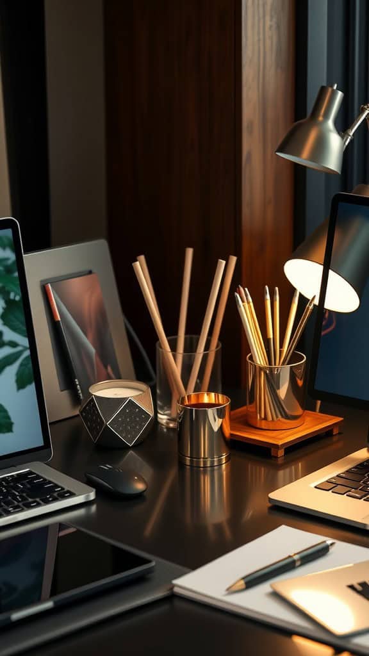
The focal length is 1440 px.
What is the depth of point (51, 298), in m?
1.70
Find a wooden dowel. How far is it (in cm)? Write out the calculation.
Position in the image: (182, 319)
Edge pixels: (173, 416), (189, 248)
Apparent size = √((189 − 173)² + (416 − 248)²) = 169 px
Actual size ≈ 20.0 cm
Distance = focal length × actual size ÷ apparent size = 1440 × 20.0 ÷ 169 = 170.4 cm
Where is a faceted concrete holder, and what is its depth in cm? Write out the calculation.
Position in the image: (118, 413)
Edge pixels: (85, 426), (152, 399)
Apparent size = √((152 − 85)² + (426 − 399)²) = 72 px
Actual size ≈ 8.0 cm
Distance = focal length × actual size ÷ apparent size = 1440 × 8.0 ÷ 72 = 160.0 cm
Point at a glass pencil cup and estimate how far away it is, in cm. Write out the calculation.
Position in the image: (186, 371)
Edge pixels: (157, 420), (209, 338)
Apparent size = √((209 − 157)² + (420 − 338)²) = 97 px
Actual size ≈ 11.4 cm
Distance = focal length × actual size ÷ apparent size = 1440 × 11.4 ÷ 97 = 169.2 cm
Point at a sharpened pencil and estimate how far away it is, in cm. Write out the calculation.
Position in the image: (275, 324)
Edge pixels: (275, 287), (277, 364)
Apparent size = √((277 − 275)² + (364 − 287)²) = 77 px
Actual size ≈ 8.7 cm
Distance = focal length × actual size ÷ apparent size = 1440 × 8.7 ÷ 77 = 162.7 cm
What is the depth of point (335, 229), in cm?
154.1
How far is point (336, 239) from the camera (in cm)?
154.3
